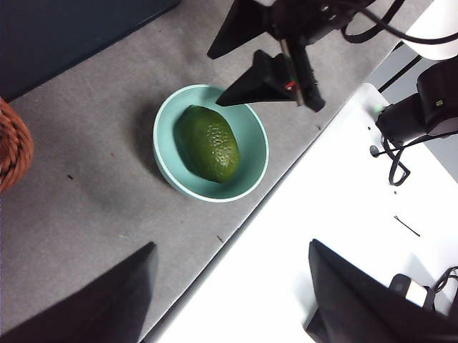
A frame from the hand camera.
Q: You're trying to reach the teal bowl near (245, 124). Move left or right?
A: right
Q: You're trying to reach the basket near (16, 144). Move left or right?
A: left
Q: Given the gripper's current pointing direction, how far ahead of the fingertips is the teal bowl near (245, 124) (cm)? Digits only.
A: 25.0
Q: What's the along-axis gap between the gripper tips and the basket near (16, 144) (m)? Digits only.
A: 0.121
